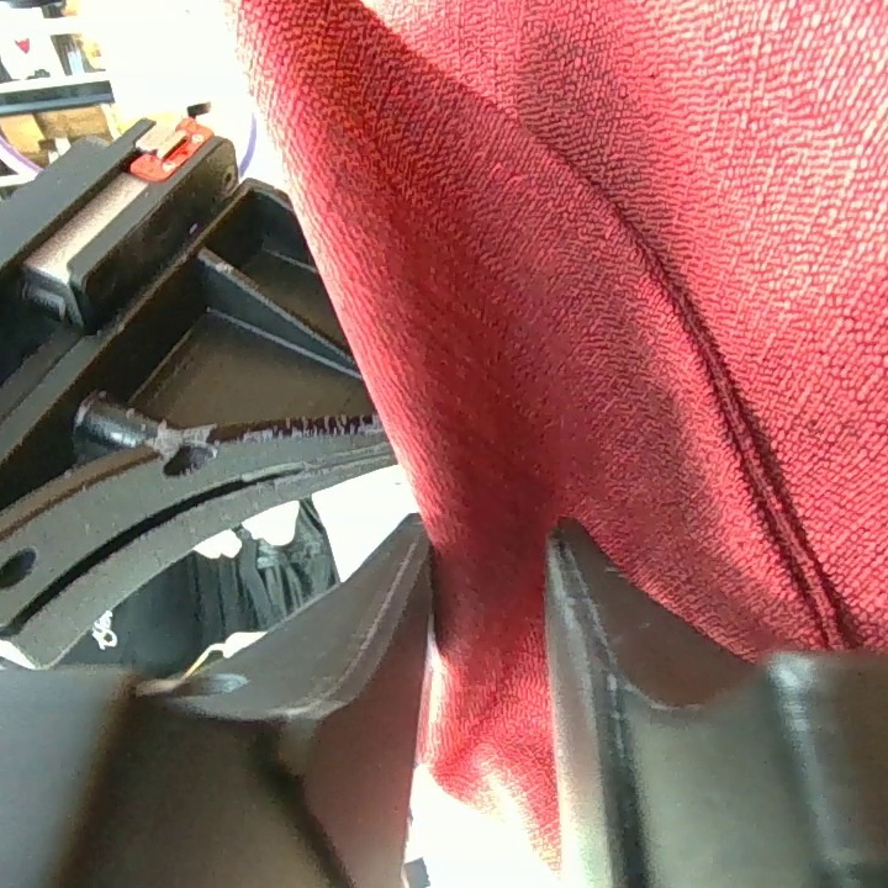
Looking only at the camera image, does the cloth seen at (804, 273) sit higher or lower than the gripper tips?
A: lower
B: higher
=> B: higher
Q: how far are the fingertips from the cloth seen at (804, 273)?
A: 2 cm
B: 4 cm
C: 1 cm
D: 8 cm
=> D: 8 cm
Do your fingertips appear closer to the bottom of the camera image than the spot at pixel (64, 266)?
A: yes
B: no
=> A: yes
